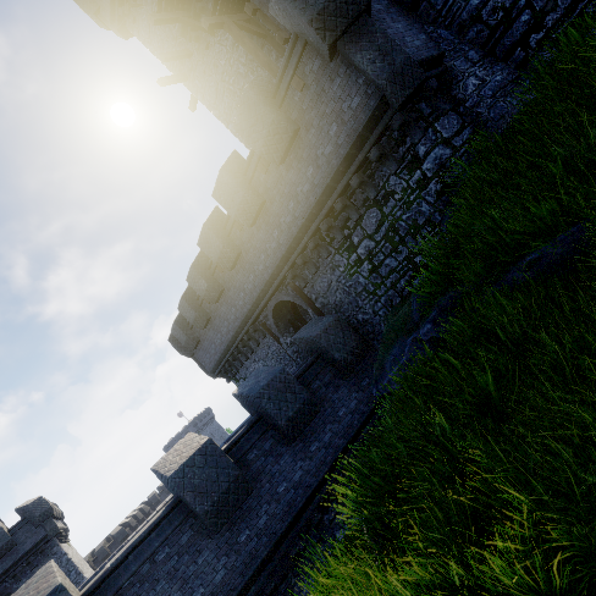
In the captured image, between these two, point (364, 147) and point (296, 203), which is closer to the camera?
point (364, 147)

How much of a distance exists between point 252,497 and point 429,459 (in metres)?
7.06

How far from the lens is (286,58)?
10.0m

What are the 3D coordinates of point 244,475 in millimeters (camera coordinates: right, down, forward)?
(-1379, 4625, 10200)

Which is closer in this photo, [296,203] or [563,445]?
[563,445]

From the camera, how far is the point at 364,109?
9.42 meters

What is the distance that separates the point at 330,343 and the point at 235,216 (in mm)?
5598

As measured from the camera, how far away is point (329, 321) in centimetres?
1352

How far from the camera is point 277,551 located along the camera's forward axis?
10.2 meters

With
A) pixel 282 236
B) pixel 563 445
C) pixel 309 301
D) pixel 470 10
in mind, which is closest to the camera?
pixel 563 445

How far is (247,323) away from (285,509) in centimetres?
947

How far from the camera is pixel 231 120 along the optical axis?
1924 cm

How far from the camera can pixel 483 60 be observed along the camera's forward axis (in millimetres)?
9827

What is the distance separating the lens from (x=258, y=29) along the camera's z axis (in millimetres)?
15413

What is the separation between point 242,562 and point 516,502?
8.16 metres

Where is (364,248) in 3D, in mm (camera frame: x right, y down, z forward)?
(2100, -1557, 12280)

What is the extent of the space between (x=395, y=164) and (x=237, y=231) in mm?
7101

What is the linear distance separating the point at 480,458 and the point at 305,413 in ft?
24.8

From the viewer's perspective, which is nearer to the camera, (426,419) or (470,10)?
(426,419)

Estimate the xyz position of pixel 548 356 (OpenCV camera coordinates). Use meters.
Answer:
(2.83, 0.65, 4.38)

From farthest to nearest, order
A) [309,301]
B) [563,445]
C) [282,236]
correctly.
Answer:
[309,301] > [282,236] > [563,445]

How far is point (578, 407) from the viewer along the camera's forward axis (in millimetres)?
3853

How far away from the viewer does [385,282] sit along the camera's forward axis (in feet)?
40.9
